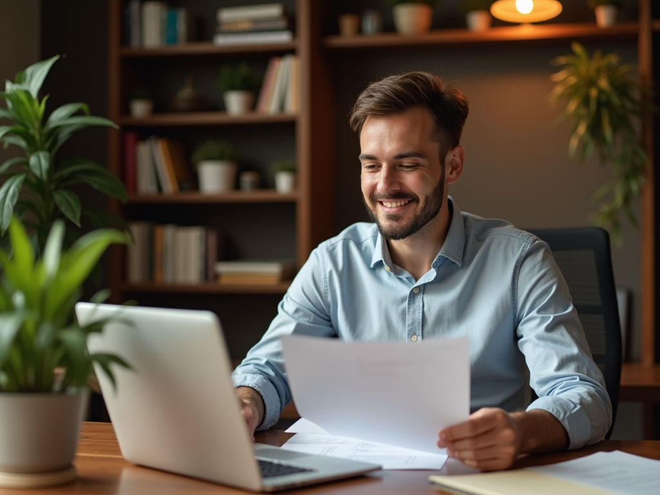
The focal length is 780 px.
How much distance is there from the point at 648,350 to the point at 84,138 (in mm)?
2657

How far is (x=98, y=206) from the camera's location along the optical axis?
3.63 meters

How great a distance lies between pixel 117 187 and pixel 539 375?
1.39m

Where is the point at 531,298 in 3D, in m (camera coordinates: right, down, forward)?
(0.41, 0.10, 1.58)

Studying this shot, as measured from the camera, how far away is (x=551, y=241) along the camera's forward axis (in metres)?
1.97

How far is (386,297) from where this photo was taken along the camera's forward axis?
1705 millimetres

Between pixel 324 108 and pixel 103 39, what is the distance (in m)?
1.12

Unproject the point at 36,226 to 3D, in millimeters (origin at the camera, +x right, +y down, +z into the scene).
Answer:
(-886, -64, 2344)

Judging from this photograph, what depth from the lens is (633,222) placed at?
309cm

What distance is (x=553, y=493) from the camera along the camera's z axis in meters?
1.00

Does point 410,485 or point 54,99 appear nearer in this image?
point 410,485

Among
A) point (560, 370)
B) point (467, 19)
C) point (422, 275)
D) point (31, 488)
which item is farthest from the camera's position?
point (467, 19)

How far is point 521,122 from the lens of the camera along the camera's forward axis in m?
3.37

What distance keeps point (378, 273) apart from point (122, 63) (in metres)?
2.16

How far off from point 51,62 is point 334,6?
5.40ft

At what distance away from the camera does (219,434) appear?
994 millimetres

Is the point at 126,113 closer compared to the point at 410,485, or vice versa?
the point at 410,485

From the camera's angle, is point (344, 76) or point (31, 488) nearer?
point (31, 488)

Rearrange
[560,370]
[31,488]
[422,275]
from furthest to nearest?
[422,275] → [560,370] → [31,488]

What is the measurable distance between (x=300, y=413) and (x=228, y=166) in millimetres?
2292

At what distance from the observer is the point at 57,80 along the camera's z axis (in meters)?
3.65

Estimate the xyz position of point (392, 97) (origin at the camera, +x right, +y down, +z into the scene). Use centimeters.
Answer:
(14, -33, 172)

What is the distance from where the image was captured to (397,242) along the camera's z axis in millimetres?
1762
